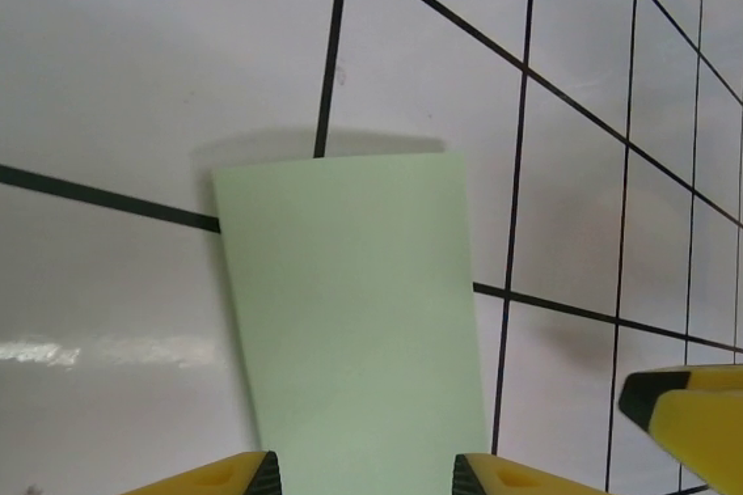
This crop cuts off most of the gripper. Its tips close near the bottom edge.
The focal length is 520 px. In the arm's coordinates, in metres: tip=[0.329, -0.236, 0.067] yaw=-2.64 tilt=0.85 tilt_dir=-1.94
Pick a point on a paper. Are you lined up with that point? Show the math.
Paper: at (349, 350)
Where the gripper would land if it went straight down: (225, 423)
Offset right in the image ≈ 0.041 m
Offset up in the image ≈ 0.017 m
Image right, in the arm's axes = (cos(yaw), sin(yaw)) = (cos(-2.64), sin(-2.64)) = (-0.877, -0.481)
Image up, in the arm's axes = (-sin(yaw), cos(yaw)) = (0.481, -0.877)
Move = offset right * image right + offset up * image up = 0.041 * (-0.877, -0.481) + 0.017 * (0.481, -0.877) = (-0.028, -0.035) m
Goal = tip + move = (0.329, -0.236) + (-0.028, -0.035) = (0.301, -0.271) m
Distance to move = sqrt((-0.028)^2 + (-0.035)^2) = 0.045 m
Lined up (within 0.02 m)? 0.045 >= 0.02, so no
